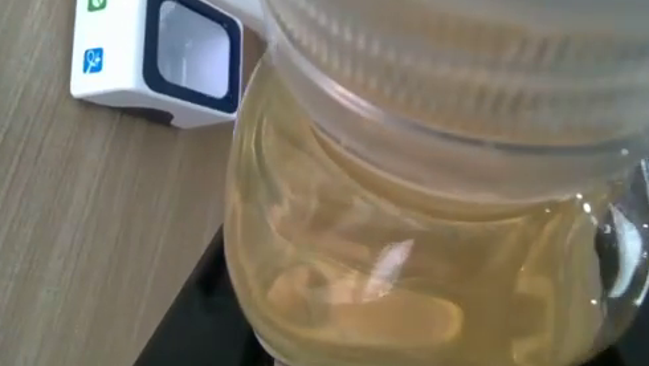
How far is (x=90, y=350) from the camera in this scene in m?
0.33

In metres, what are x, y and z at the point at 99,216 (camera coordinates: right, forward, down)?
(-0.171, 0.343, 0.026)

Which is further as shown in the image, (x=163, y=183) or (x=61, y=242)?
(x=163, y=183)

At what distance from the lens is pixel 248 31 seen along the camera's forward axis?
1.617 ft

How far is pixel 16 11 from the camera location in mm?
295

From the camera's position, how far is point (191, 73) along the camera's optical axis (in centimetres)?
35.1

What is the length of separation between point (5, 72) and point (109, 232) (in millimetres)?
130

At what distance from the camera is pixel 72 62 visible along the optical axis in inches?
12.66

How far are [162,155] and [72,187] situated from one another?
0.281ft

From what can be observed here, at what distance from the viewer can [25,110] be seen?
0.980 feet

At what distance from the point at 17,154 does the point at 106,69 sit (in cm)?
7.9

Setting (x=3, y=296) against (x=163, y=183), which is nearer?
(x=3, y=296)

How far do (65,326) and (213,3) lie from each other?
0.959ft

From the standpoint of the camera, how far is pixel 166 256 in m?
0.40

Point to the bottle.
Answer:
[439, 240]

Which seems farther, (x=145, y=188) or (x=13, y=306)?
(x=145, y=188)

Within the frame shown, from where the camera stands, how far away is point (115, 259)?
35.3 cm

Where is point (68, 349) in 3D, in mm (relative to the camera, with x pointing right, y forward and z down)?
(-180, 316, 117)
